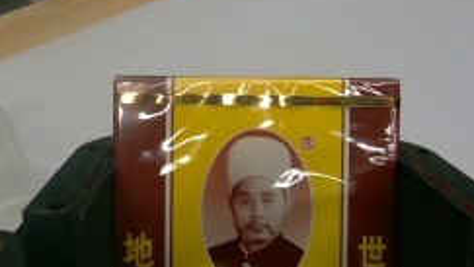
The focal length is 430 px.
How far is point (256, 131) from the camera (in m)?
0.084
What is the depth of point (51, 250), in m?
0.066
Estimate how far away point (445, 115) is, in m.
0.275
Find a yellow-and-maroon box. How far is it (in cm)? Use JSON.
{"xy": [256, 156], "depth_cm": 8.5}
